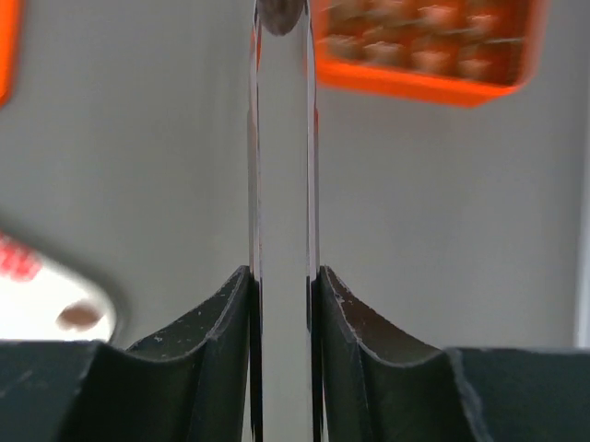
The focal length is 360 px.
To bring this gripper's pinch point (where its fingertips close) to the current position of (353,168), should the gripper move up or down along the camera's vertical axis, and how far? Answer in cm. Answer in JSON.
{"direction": "up", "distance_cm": 7.4}

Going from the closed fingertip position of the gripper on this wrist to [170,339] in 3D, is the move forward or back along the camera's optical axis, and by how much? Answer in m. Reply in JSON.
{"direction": "back", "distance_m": 0.074}

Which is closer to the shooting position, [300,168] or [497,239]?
[300,168]

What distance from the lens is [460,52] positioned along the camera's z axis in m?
0.337

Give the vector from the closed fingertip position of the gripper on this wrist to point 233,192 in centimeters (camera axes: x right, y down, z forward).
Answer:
(-5.5, -5.0, 19.7)

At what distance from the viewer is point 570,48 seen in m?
0.359

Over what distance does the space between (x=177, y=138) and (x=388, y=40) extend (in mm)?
219

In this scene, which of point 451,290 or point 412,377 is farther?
point 451,290

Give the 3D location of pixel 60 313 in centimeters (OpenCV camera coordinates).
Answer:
(-22.4, 8.6, 34.2)

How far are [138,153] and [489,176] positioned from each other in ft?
1.135

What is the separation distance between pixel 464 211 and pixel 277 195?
0.190 m

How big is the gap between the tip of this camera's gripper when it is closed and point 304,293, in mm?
213

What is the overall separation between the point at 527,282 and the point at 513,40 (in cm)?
23.8

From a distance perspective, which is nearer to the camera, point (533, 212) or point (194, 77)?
point (194, 77)

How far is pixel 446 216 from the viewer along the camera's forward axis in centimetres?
36.5

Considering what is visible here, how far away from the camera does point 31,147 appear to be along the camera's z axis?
32.9 cm

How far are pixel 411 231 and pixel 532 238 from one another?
0.132m

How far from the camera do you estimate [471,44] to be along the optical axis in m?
0.331

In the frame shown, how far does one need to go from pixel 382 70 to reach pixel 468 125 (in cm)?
12.3

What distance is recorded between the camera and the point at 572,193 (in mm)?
374

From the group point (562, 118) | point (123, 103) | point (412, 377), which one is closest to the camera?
point (412, 377)

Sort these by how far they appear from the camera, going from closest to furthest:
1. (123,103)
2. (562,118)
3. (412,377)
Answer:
(412,377) < (123,103) < (562,118)

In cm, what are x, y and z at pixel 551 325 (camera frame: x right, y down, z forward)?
(27.8, 11.0, 38.6)

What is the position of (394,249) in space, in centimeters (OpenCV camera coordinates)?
(10.0, 2.5, 36.4)

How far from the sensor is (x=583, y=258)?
1.254 feet

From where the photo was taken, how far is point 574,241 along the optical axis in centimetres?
37.9

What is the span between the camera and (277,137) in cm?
34.3
